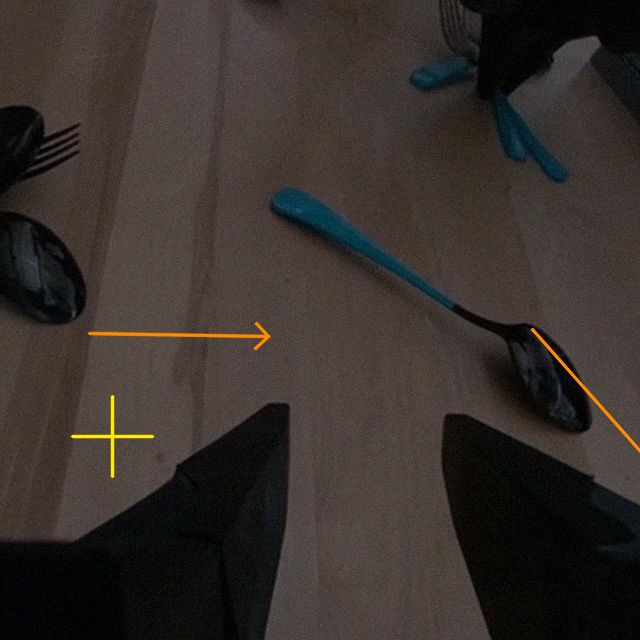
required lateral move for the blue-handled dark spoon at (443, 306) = right
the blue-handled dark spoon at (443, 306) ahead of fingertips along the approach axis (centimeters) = 18.1
